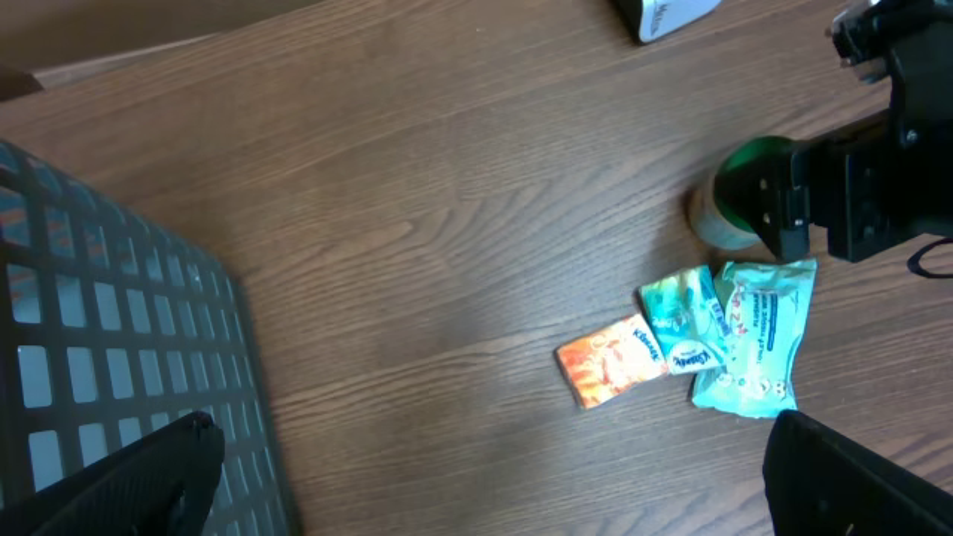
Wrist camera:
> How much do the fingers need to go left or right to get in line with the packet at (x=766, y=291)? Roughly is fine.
Right 0.22 m.
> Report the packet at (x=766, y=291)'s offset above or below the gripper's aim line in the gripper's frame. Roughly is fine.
Down 0.11 m.
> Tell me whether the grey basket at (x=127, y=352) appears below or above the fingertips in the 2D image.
Above.
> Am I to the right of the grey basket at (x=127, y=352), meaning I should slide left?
Yes.
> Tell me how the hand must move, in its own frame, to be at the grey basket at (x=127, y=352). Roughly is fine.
Left 0.18 m; down 0.08 m; forward 0.14 m.
